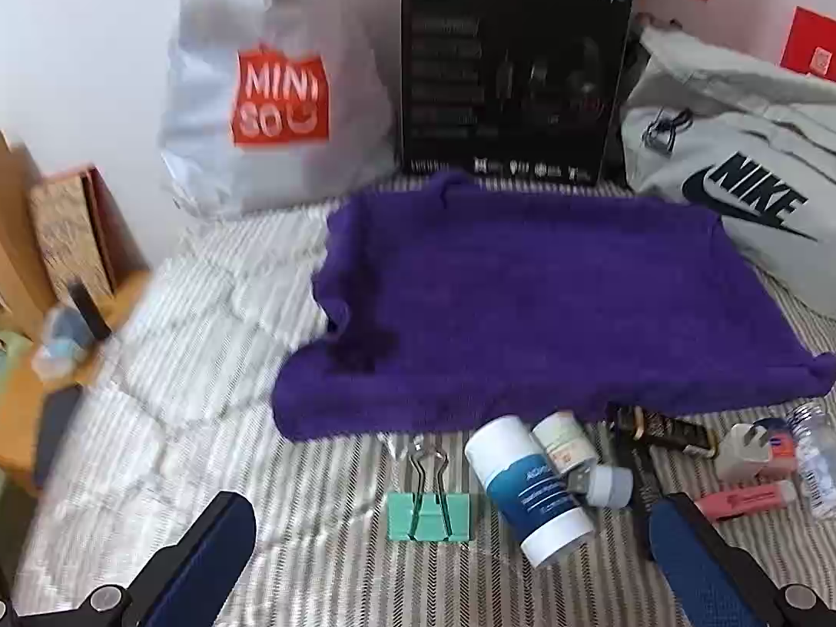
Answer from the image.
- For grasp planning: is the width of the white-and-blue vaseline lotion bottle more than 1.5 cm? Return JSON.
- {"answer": true}
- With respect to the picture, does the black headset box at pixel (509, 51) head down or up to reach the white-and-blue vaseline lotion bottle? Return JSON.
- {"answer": "down"}
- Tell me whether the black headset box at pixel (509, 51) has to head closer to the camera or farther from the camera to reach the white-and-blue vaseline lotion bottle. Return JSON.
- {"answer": "closer"}
